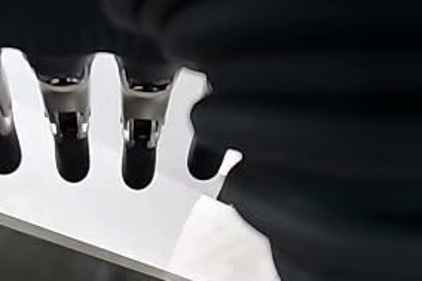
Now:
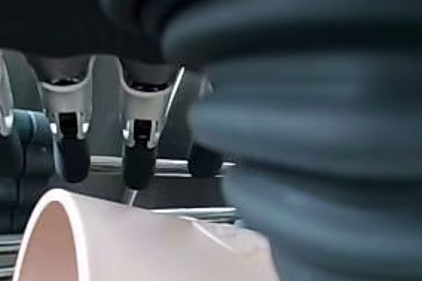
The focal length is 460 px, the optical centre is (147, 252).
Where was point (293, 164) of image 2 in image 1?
on the gripper
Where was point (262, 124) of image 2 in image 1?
on the gripper
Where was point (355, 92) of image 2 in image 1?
on the gripper
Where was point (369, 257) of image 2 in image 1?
on the gripper
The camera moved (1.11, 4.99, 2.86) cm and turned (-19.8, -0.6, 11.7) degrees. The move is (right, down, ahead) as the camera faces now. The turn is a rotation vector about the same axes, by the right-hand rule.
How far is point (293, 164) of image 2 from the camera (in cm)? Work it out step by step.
In image 1: it moves with the camera, so can't triangulate
Estimated depth ≈ 5.2 cm
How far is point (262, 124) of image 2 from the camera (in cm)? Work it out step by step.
In image 1: it moves with the camera, so can't triangulate
Estimated depth ≈ 5.3 cm
